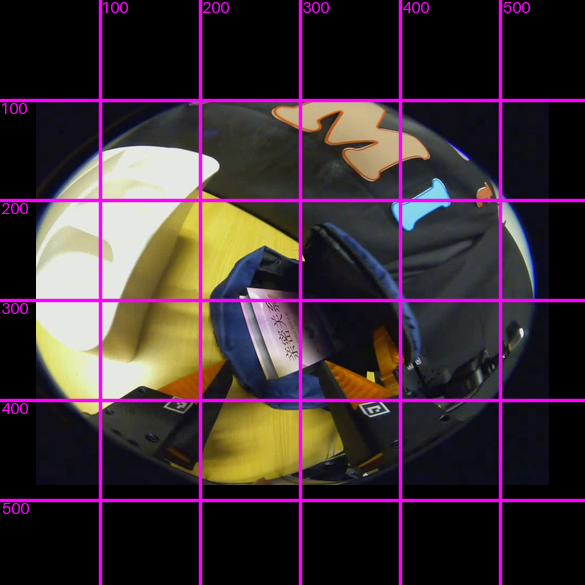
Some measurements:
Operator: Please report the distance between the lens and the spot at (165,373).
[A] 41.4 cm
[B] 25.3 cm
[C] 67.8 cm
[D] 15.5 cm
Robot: [D]
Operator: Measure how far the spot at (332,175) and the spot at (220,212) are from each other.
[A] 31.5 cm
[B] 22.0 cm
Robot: [A]
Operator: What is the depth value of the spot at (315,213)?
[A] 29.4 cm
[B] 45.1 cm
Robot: [B]
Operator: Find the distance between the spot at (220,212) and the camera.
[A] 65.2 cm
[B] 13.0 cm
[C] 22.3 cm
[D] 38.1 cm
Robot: [D]
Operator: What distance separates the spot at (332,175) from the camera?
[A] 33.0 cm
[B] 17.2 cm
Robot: [A]
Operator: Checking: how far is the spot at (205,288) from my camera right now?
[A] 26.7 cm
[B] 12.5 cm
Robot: [A]
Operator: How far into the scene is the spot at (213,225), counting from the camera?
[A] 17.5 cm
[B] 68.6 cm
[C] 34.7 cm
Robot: [C]
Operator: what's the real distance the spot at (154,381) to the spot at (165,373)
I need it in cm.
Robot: 2.3 cm
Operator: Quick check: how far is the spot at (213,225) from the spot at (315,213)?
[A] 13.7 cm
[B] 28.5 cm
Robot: [B]
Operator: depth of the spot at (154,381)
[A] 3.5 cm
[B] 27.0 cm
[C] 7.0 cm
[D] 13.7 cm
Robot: [D]
